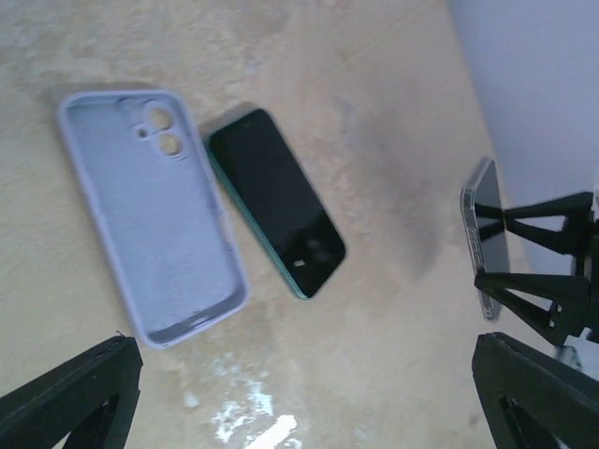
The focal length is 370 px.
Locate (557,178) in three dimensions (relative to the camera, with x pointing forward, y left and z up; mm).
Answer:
(638, -453, 84)

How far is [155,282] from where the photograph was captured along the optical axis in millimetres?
216

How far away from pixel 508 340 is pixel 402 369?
30.3 centimetres

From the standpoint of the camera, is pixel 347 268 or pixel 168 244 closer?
pixel 168 244

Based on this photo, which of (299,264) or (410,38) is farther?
(410,38)

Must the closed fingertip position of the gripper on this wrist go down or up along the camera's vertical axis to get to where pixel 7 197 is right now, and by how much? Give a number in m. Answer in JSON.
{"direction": "up", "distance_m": 0.048}

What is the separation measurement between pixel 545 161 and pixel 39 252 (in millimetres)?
741

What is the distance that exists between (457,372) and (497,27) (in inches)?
23.04

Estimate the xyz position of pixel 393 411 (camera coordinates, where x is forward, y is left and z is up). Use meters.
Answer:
(0.337, -0.086, -0.172)

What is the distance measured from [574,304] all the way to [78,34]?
379 mm

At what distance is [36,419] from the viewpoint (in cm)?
6.1

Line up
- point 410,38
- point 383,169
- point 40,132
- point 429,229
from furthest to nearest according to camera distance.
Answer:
point 410,38
point 429,229
point 383,169
point 40,132

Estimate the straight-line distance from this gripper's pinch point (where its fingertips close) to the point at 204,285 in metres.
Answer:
0.15

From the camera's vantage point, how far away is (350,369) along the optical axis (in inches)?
12.23

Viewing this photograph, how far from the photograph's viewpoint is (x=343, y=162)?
357mm

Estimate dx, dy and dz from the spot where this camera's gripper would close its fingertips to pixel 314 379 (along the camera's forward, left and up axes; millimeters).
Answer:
(188, -9, -86)

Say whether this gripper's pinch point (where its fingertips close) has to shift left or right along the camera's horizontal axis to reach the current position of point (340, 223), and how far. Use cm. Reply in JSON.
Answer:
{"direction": "right", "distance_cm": 3.5}

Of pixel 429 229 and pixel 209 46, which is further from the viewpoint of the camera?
pixel 429 229

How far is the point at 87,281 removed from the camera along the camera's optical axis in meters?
0.20

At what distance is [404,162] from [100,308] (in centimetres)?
35.1

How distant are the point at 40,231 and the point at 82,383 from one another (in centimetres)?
14.8

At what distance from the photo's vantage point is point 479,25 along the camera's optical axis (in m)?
0.65

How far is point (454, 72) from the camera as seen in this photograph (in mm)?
586

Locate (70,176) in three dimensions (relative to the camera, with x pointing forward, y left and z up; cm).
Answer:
(20.0, 12.7, 2.7)

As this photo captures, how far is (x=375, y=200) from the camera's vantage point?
38.0 cm

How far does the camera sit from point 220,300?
24.0cm

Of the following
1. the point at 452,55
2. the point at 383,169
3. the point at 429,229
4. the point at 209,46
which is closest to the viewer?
the point at 209,46
